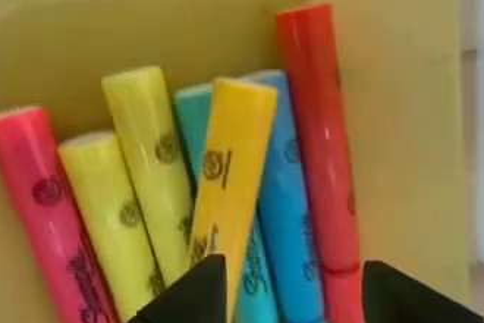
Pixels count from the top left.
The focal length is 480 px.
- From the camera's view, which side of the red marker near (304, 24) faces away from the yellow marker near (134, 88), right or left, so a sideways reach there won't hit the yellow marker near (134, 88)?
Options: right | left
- right
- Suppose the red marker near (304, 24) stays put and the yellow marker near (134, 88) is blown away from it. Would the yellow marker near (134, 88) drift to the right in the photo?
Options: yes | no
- no
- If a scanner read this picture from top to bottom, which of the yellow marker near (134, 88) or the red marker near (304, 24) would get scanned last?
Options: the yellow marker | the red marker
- the yellow marker
